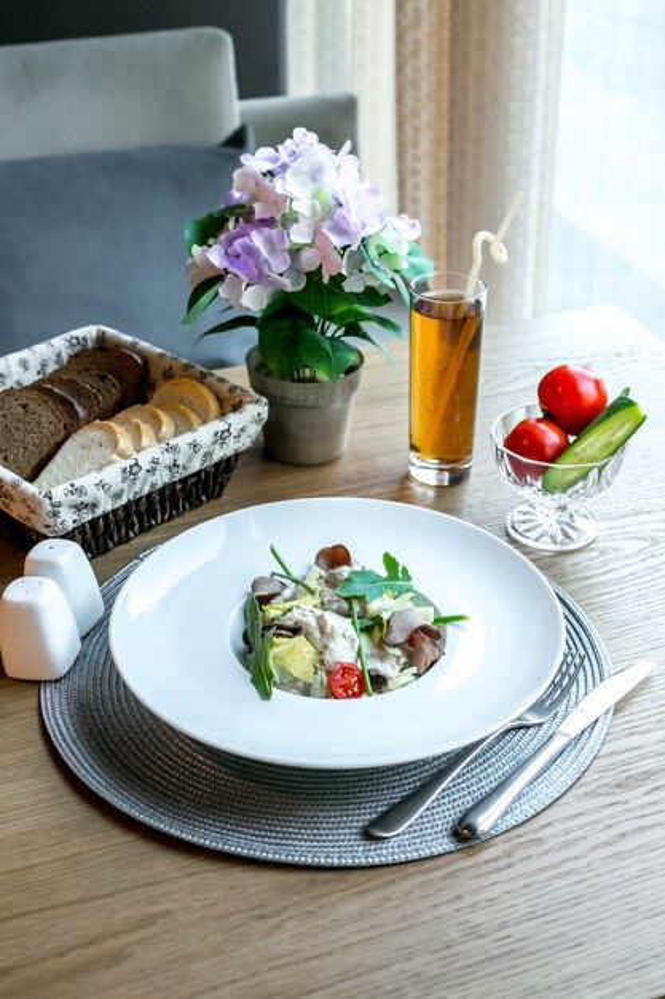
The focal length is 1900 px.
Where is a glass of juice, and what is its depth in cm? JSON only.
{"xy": [444, 375], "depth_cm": 143.6}
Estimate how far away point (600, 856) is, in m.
1.117
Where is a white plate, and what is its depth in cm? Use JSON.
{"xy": [314, 731], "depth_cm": 116.6}
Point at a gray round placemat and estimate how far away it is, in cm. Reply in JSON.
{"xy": [281, 792], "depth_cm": 116.1}
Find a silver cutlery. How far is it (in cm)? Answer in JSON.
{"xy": [460, 762], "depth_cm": 116.8}
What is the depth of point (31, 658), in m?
1.245
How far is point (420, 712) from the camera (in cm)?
118.1
